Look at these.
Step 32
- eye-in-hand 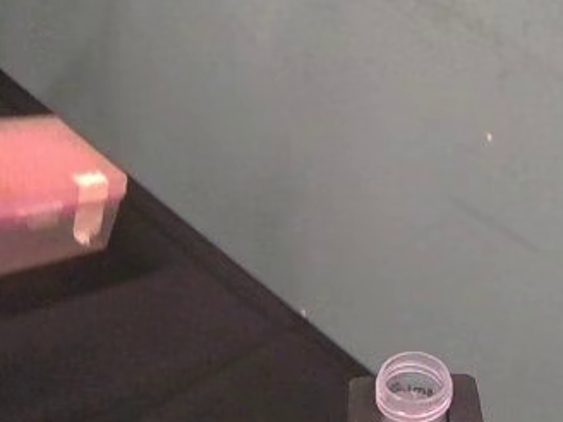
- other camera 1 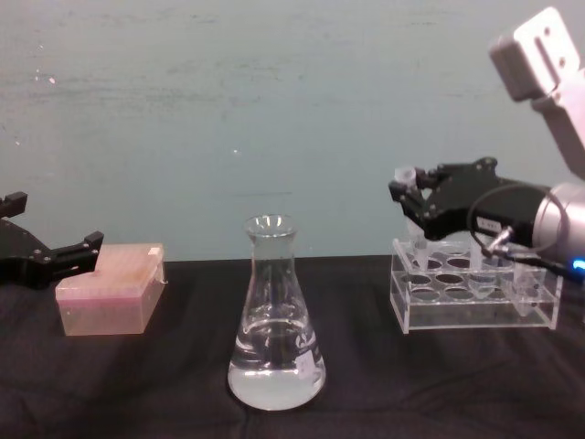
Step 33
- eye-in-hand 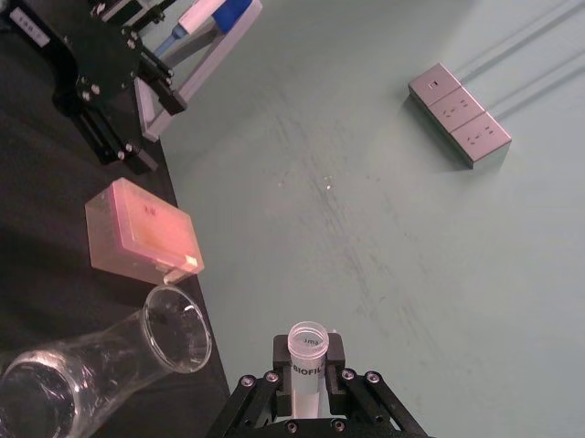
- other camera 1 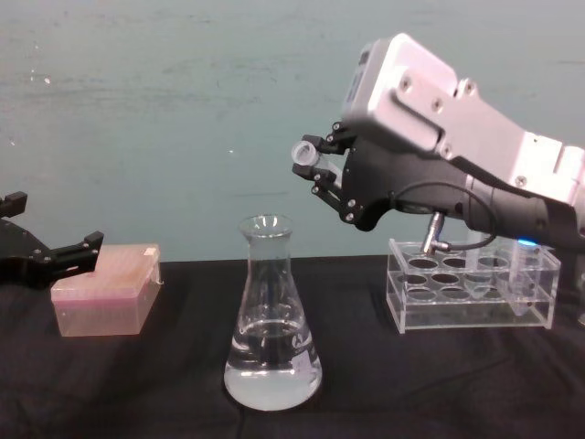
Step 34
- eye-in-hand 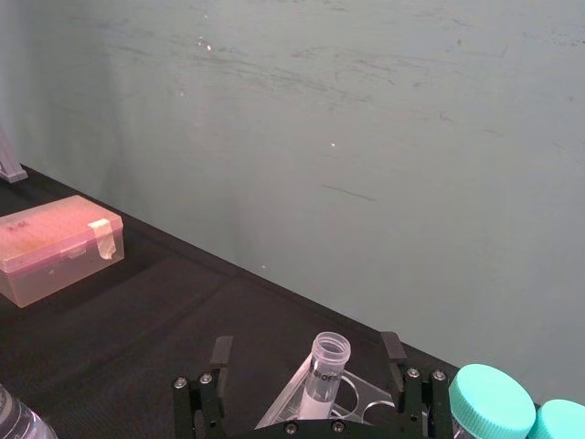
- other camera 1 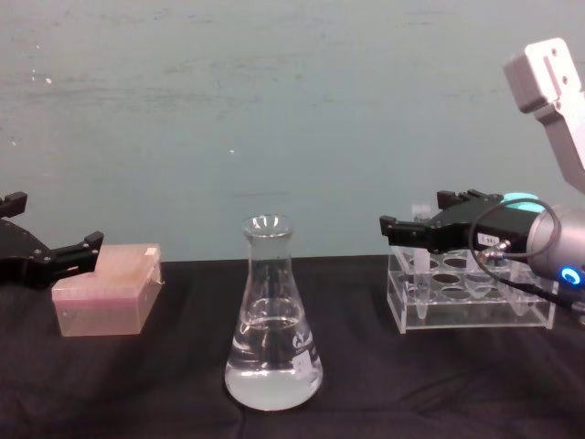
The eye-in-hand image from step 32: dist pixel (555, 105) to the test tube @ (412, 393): 0.583 m
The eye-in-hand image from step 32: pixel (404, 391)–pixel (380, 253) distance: 0.695 m
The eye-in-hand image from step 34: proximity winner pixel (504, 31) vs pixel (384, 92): pixel (504, 31)
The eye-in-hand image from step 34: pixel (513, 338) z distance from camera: 0.668 m
